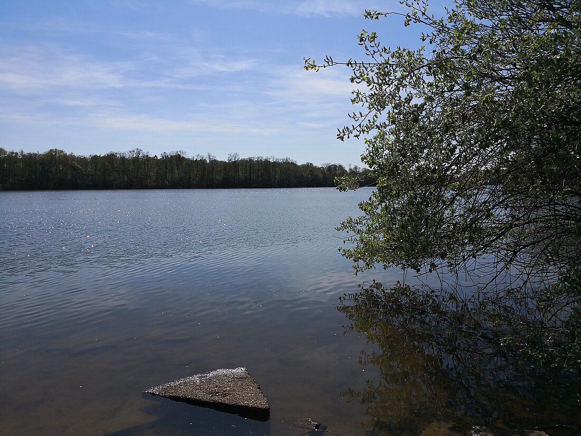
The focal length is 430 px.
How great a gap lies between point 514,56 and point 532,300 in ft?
24.4

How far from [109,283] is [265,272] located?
5946 mm

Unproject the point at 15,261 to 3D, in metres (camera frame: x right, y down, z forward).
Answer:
(-12.80, 2.04, 19.86)

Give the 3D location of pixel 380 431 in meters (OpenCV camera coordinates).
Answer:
(1.35, 3.20, 6.39)

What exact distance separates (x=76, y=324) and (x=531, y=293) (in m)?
12.8

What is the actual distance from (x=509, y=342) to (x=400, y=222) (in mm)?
3041

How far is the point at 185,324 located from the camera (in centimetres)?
1133

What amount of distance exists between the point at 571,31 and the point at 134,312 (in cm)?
1190

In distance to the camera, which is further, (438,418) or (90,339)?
(90,339)

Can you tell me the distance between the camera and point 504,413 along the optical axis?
657 cm

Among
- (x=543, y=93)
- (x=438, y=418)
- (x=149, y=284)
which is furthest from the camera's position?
(x=149, y=284)

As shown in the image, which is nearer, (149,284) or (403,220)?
(403,220)

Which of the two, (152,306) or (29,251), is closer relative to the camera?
(152,306)

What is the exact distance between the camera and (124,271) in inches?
698

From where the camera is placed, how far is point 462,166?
6.87m

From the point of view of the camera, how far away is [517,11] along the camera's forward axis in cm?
681

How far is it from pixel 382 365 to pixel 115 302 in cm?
879

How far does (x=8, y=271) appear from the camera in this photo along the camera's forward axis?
17844 millimetres

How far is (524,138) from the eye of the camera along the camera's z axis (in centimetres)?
587

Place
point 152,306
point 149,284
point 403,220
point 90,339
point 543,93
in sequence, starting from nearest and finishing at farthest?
point 543,93, point 403,220, point 90,339, point 152,306, point 149,284

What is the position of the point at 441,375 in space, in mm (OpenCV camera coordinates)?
(2834, 2958, 8016)

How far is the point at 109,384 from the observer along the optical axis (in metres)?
8.02

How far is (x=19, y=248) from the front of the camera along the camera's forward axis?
2341cm
